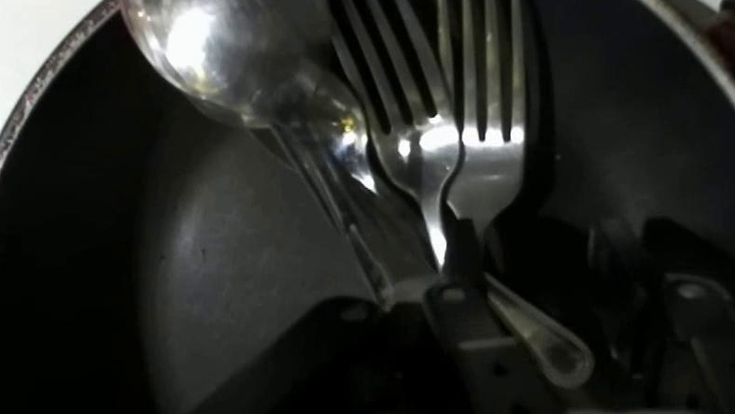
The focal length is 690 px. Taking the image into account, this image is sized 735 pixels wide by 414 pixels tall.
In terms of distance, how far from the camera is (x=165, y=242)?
0.20 m

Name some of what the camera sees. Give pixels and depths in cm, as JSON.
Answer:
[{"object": "black pan", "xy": [213, 252], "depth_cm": 20.4}]

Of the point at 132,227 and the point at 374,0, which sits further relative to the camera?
the point at 132,227

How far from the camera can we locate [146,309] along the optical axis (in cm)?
20.4

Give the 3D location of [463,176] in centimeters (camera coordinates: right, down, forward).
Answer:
(2.5, -0.8, 17.7)

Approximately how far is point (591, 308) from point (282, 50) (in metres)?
0.11

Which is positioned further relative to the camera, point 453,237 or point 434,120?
point 434,120

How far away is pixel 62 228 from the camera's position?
18.5 centimetres

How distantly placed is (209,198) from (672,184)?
12.9 cm

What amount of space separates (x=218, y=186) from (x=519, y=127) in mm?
88

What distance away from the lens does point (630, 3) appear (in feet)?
0.50

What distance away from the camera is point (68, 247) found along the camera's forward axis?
18.8 cm

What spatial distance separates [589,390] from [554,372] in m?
0.01

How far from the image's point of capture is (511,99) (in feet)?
0.57

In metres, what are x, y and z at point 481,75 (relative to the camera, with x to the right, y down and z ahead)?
(0.029, -0.034, 0.174)

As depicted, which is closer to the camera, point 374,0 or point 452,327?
point 452,327

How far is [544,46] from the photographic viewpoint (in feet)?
0.57

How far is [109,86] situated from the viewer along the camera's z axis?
0.18 metres
